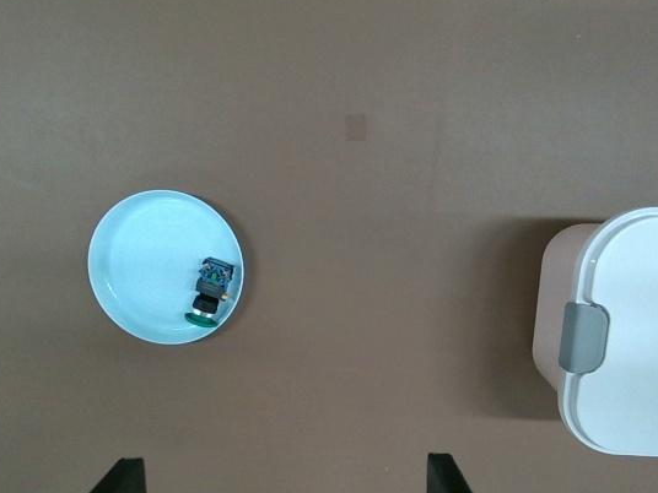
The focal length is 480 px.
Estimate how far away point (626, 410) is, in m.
0.446
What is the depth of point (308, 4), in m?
0.525
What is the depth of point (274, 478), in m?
0.630
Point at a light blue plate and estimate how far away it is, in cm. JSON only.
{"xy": [152, 240], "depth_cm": 57.0}
